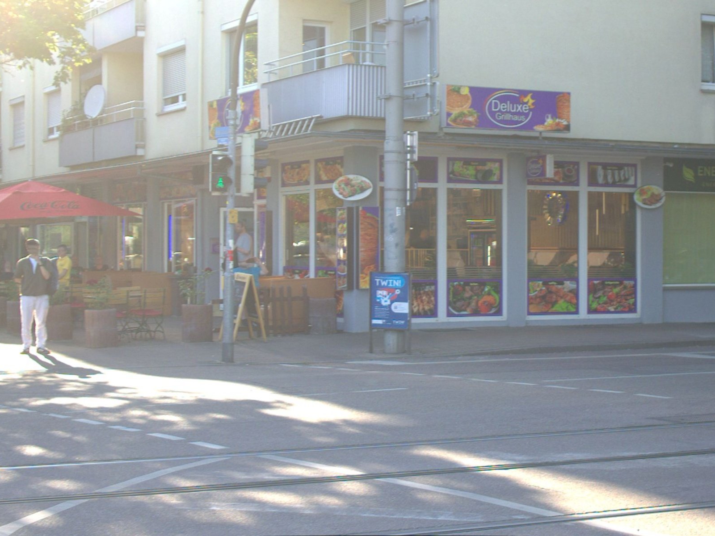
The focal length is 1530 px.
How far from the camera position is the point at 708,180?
96.8ft

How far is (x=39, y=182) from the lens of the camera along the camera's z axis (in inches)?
1575

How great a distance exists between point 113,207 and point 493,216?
8589mm

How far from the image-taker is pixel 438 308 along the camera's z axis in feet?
88.0

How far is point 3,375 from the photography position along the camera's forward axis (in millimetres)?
20201

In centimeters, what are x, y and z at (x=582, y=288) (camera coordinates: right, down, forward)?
(416, 39, 2824)

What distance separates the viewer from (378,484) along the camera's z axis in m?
10.3

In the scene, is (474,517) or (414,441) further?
(414,441)

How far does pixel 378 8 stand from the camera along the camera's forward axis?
28895 millimetres

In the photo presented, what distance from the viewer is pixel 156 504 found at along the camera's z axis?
31.4ft

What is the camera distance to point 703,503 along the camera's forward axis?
9517 mm

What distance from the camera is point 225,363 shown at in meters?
22.4

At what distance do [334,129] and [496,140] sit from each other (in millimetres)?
2899

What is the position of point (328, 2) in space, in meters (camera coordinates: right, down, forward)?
(-0.55, -5.03, 29.18)

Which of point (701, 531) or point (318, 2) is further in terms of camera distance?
point (318, 2)

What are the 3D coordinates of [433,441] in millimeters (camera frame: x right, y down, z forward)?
(625, 1417, 12619)

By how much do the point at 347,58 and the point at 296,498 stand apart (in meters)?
20.5

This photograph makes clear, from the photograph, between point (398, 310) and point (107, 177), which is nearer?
point (398, 310)

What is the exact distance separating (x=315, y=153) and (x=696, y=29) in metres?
7.85

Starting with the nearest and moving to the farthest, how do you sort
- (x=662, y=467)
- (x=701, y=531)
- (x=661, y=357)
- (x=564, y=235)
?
(x=701, y=531) → (x=662, y=467) → (x=661, y=357) → (x=564, y=235)

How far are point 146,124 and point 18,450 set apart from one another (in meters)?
24.1

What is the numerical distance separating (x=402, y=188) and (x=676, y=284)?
19.9 ft

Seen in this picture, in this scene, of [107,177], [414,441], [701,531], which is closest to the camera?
[701,531]
